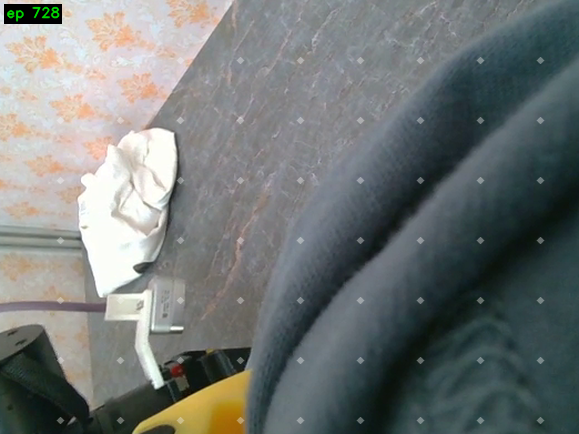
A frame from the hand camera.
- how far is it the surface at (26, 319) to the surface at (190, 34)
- 0.584 m.
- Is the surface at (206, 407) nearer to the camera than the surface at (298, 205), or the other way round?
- The surface at (206, 407).
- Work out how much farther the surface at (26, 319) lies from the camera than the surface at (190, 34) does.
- 0.243 m.
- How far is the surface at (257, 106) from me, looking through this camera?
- 0.452 m.
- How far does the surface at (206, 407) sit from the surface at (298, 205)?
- 0.320 m.
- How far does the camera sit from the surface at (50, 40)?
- 0.511 m.
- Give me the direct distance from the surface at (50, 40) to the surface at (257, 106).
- 0.265 m.
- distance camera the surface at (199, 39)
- 0.554 m.
